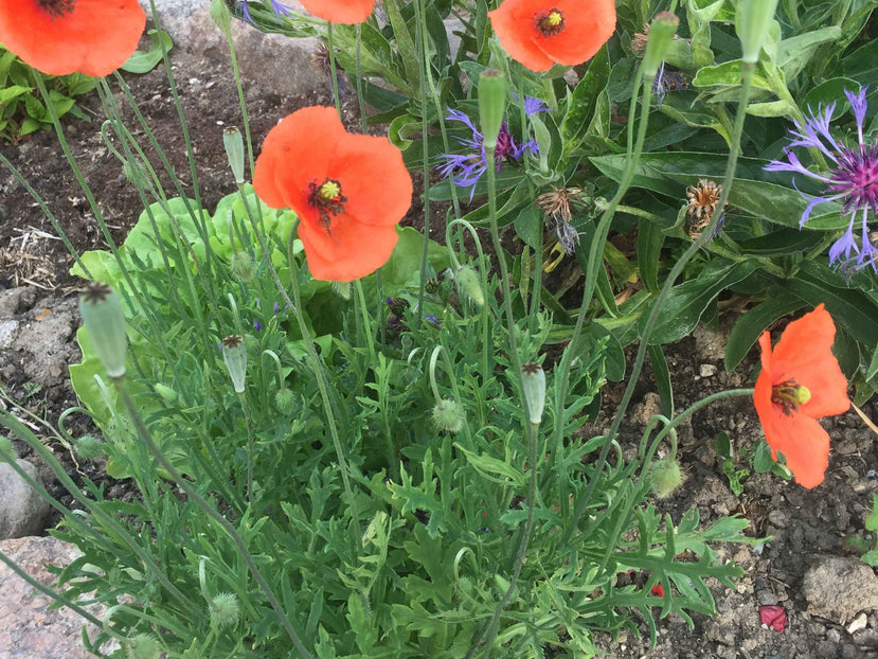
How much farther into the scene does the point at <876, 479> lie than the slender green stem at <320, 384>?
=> about 22.4 centimetres
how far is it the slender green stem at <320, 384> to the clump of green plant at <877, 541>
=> about 35.0 centimetres
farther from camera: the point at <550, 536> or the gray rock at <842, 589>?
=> the gray rock at <842, 589>
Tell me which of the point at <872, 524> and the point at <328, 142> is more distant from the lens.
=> the point at <872, 524>
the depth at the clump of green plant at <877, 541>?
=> about 69.2 centimetres
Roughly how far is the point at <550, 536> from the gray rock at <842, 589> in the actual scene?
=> about 19.1 centimetres
